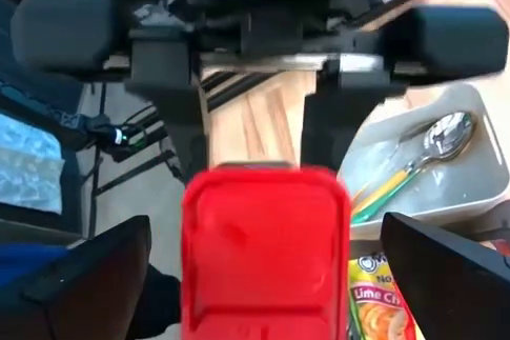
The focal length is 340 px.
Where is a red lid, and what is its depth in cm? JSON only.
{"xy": [266, 215], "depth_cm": 9.2}
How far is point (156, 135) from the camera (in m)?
0.826
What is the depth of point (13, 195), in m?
2.058
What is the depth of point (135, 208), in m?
2.137
